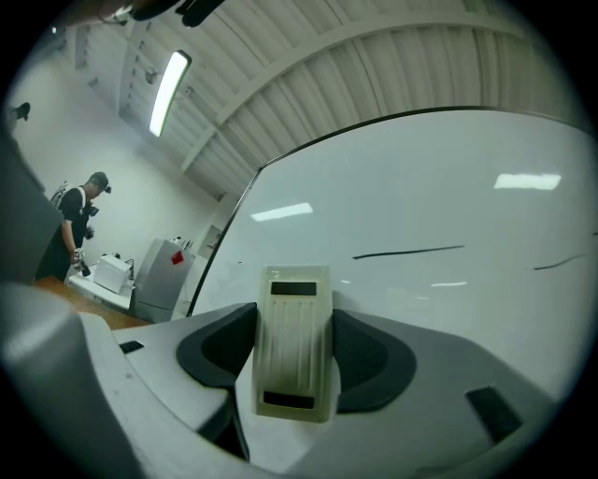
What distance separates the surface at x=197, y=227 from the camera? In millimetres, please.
2010
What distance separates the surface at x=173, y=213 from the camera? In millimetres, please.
1702
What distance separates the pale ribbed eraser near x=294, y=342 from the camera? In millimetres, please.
80
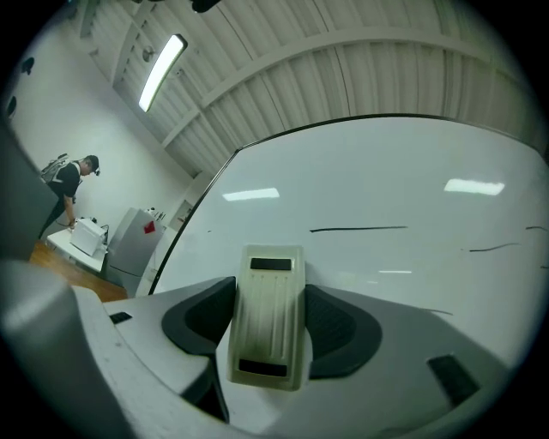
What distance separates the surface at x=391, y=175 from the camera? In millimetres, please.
125
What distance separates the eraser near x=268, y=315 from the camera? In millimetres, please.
78
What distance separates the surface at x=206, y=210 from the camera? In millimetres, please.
262
